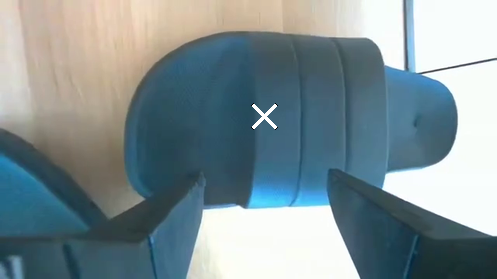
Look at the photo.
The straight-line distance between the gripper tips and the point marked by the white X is 3 cm.
